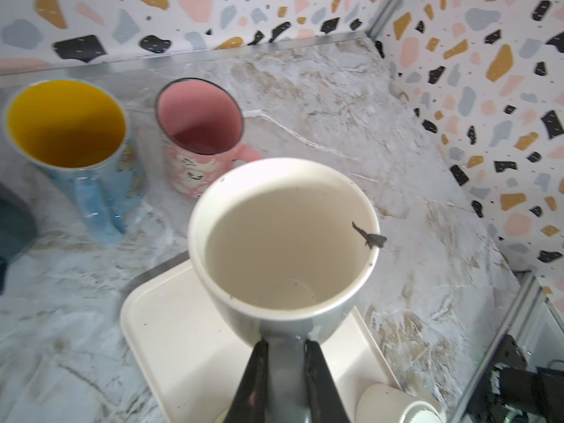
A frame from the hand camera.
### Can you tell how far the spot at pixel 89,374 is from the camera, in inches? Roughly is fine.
~10 in.

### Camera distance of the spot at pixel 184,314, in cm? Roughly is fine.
~29 cm.

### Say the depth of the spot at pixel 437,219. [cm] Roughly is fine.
~51 cm.

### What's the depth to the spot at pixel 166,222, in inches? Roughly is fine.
~13 in.

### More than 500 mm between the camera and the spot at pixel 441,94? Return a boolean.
True

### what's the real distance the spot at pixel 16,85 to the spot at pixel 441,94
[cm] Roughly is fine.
~81 cm.

